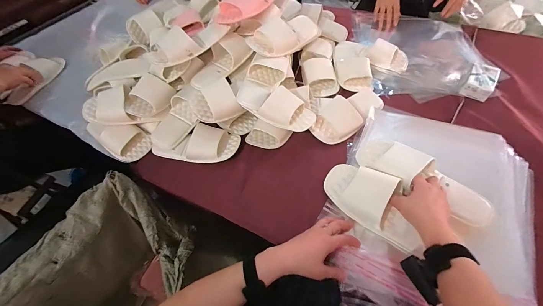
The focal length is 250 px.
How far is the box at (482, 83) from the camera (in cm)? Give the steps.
Opposite edges: (486, 64), (474, 99)
Real size parallel to the image plane ≈ 10.4 cm
Apparent size = sqrt((486 - 474)^2 + (99 - 64)^2) = 37 px
Distance = focal length * real size / apparent size = 250 * 10.4 / 37 = 70.3 cm
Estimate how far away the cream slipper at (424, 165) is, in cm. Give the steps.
Opposite edges: (361, 147), (494, 213)
Real size parallel to the image plane ≈ 31.9 cm
Apparent size = sqrt((494 - 361)^2 + (213 - 147)^2) = 148 px
Distance = focal length * real size / apparent size = 250 * 31.9 / 148 = 53.9 cm
